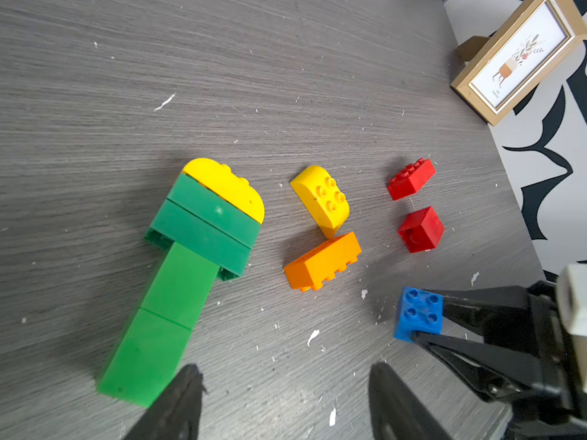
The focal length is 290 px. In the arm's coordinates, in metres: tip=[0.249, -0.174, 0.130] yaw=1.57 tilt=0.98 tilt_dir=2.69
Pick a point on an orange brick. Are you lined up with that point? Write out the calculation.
Orange brick: at (335, 255)
Spot straight below the gripper: (182, 363)
Offset right in the image: about 0.105 m
Offset up in the image: about 0.073 m
Image right, in the arm's axes = (cos(yaw), sin(yaw)) = (cos(1.57), sin(1.57)) = (0.001, 1.000)
Image up, in the arm's axes = (-sin(yaw), cos(yaw)) = (-1.000, 0.001)
Move = offset right * image right + offset up * image up = 0.105 * (0.001, 1.000) + 0.073 * (-1.000, 0.001) = (-0.073, 0.105) m
Target = tip + move = (0.249, -0.174) + (-0.073, 0.105) = (0.176, -0.069) m
Distance to move = sqrt((-0.073)^2 + 0.105^2) = 0.128 m
Lined up (within 0.02 m)? 0.128 >= 0.02, so no
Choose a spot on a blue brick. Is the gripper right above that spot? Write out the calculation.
Blue brick: at (421, 304)
Spot straight below the gripper: (182, 363)
Offset right in the image: about 0.183 m
Offset up in the image: about 0.039 m
Image right, in the arm's axes = (cos(yaw), sin(yaw)) = (cos(1.57), sin(1.57)) = (0.001, 1.000)
Image up, in the arm's axes = (-sin(yaw), cos(yaw)) = (-1.000, 0.001)
Move = offset right * image right + offset up * image up = 0.183 * (0.001, 1.000) + 0.039 * (-1.000, 0.001) = (-0.039, 0.183) m
Target = tip + move = (0.249, -0.174) + (-0.039, 0.183) = (0.210, 0.009) m
Distance to move = sqrt((-0.039)^2 + 0.183^2) = 0.187 m
Lined up (within 0.02 m)? 0.187 >= 0.02, so no
